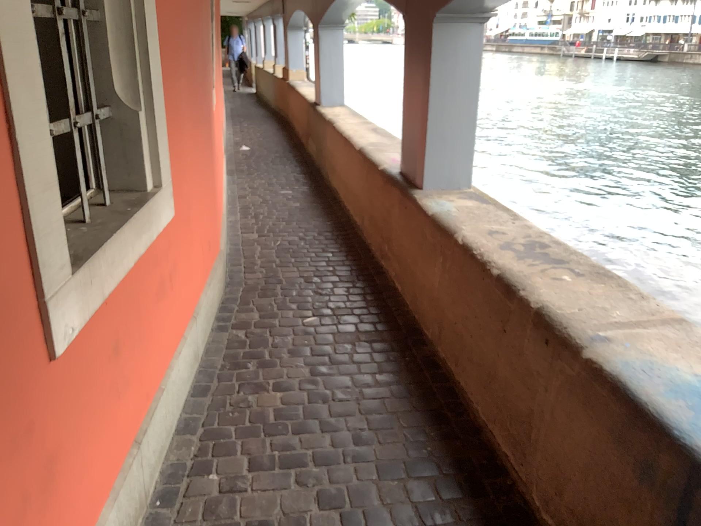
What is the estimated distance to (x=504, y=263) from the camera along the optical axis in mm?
2109

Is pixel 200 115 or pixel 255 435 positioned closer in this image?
pixel 255 435

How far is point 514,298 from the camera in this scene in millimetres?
1914

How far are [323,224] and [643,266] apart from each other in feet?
8.75

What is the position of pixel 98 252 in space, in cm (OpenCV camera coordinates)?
(-59, -3, 141)

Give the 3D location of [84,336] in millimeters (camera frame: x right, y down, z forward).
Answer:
(-606, 172, 1371)

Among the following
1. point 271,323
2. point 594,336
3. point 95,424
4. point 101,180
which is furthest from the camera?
point 271,323

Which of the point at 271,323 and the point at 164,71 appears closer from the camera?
the point at 164,71

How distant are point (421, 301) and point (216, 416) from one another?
47.3 inches

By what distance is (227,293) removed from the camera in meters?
3.22

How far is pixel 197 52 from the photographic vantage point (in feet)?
8.13

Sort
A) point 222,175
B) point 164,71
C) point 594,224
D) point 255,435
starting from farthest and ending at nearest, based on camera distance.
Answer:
point 222,175
point 594,224
point 255,435
point 164,71

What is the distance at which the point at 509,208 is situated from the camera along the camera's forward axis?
2.78 meters

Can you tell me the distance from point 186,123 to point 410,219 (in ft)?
4.17

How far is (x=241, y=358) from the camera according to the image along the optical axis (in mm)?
2605

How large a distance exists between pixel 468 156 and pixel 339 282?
1.01 meters

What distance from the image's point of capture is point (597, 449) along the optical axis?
57.6 inches

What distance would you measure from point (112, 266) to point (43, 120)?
45 cm

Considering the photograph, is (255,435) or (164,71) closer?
(164,71)

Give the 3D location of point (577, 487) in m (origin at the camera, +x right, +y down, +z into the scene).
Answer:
(0.61, 0.59, 1.55)

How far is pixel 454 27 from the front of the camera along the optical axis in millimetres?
2838

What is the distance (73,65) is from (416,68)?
1.90 m

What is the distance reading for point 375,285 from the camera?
3387 mm
